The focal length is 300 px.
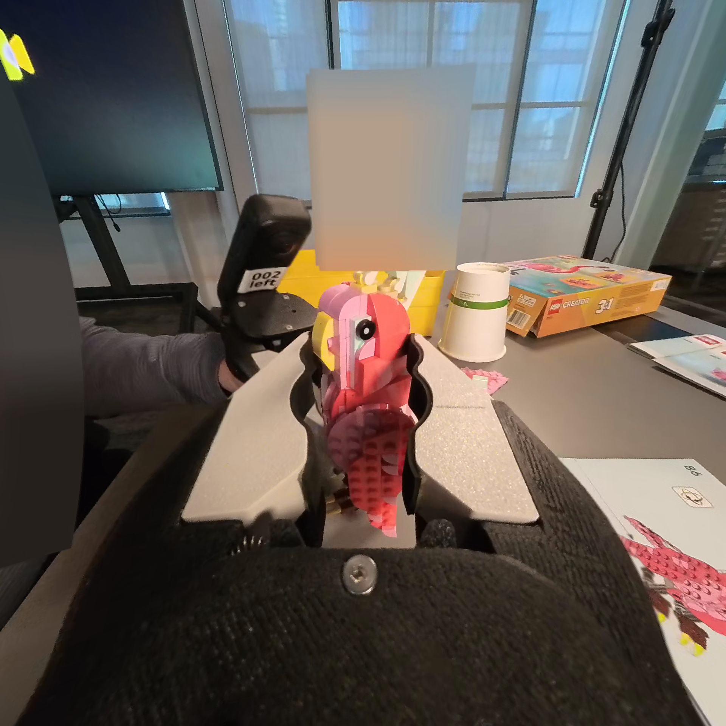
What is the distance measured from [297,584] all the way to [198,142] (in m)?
1.633

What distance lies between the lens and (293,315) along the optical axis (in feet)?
0.830

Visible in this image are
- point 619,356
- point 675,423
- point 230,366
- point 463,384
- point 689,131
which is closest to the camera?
point 463,384

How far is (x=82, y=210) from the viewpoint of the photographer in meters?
1.363

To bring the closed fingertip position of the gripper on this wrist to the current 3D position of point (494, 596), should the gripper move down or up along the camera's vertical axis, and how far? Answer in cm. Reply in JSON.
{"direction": "down", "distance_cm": 5.0}

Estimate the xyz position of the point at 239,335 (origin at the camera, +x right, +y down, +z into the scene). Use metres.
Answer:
(-0.092, -0.021, 0.226)

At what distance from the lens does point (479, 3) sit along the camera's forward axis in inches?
88.65

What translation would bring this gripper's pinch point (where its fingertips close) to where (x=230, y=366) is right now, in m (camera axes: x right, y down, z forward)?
(-0.093, 0.016, 0.061)

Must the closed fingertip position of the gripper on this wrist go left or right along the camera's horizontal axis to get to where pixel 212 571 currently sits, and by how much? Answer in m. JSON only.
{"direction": "left", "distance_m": 0.025}

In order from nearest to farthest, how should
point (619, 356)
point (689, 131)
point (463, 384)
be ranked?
point (463, 384) → point (619, 356) → point (689, 131)

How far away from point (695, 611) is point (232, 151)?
3.200 m

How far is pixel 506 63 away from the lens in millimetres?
2432

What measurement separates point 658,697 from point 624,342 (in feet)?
1.648

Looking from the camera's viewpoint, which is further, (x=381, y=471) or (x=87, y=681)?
(x=381, y=471)

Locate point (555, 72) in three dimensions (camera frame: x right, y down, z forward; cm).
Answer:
(157.9, -237.9, 249.7)

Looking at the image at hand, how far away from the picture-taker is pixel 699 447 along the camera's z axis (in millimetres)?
254

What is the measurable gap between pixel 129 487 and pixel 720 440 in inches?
19.43

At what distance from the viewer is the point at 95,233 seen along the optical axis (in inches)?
55.84

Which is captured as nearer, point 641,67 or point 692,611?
point 692,611

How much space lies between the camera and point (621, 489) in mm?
222

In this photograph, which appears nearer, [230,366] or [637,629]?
[637,629]

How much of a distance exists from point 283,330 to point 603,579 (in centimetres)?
21.9

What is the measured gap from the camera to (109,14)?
102.6cm

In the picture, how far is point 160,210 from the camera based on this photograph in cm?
255.6

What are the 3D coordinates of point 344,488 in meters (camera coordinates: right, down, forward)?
(-0.012, 0.081, 0.197)

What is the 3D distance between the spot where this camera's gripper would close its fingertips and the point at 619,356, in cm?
40.3

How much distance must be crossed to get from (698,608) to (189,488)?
25.3cm
